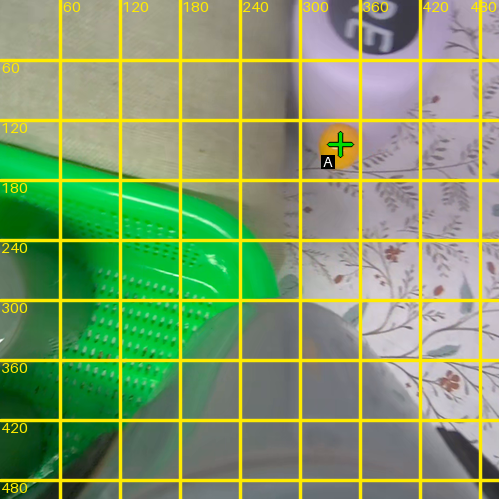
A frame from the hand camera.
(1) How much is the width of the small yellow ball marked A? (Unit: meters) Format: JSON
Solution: {"estimate_m": 0.030}
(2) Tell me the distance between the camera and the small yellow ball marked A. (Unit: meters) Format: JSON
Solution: {"estimate_m": 0.252}
